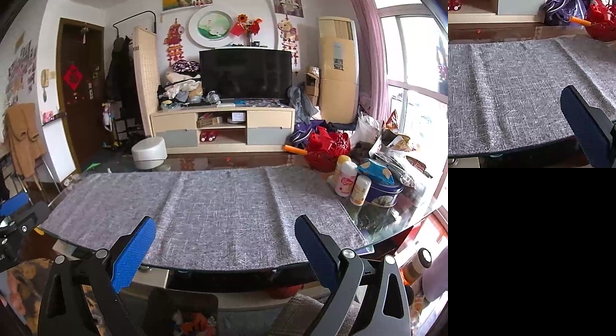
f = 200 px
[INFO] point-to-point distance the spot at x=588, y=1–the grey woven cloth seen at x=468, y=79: 1.718m.
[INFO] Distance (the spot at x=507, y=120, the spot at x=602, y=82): 0.303m.
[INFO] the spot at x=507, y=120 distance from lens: 0.393m.
